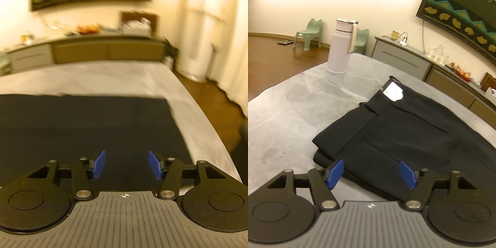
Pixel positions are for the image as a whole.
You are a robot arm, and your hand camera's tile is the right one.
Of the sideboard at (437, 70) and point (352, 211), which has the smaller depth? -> point (352, 211)
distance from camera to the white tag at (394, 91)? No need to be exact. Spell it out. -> thirty-six centimetres
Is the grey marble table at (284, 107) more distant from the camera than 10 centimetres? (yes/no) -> yes
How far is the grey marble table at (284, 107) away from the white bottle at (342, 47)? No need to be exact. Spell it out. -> twenty-one centimetres
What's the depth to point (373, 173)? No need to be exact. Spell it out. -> eighteen centimetres
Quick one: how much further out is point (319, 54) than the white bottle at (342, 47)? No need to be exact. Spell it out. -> one hundred thirty-four centimetres
